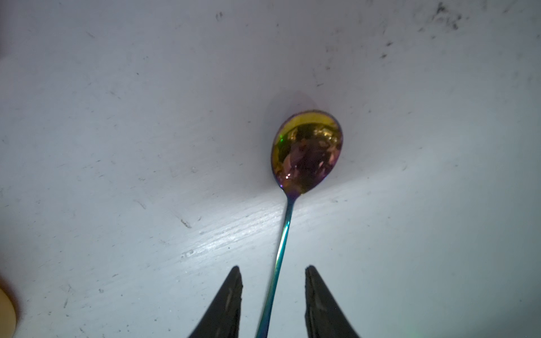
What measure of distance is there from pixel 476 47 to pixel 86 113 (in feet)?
0.739

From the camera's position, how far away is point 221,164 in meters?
0.121

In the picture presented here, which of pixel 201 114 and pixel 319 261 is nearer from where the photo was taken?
pixel 201 114

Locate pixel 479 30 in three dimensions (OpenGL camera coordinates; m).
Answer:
(0.115, 0.071, -0.104)

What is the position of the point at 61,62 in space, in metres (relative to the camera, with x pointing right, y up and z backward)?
(-0.114, 0.054, -0.103)

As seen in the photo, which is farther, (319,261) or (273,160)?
(319,261)

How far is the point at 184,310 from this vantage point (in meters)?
0.151

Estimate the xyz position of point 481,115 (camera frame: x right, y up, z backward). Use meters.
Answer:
(0.130, 0.030, -0.115)

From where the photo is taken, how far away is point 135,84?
107 mm

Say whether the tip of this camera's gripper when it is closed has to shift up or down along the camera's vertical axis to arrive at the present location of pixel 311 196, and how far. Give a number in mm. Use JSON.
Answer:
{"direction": "up", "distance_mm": 33}

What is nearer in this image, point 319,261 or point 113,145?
point 113,145

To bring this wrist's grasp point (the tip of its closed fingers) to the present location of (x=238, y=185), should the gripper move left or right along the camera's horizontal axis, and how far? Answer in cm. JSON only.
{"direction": "left", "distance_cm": 2.1}

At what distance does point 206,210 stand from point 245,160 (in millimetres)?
43

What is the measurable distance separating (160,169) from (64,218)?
76mm

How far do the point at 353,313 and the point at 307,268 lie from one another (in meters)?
0.059

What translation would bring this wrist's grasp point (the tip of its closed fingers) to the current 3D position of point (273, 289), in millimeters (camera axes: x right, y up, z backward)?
(3, -37, -51)

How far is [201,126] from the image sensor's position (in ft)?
0.375

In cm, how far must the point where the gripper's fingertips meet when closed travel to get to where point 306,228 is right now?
4.8

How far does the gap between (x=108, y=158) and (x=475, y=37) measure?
0.223 m

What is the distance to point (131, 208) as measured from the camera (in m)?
0.127

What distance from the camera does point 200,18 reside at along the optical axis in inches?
3.94

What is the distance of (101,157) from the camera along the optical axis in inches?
4.62

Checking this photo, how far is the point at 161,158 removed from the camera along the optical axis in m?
0.118

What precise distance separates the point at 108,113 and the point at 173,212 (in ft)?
0.220

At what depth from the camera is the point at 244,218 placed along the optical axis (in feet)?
0.430
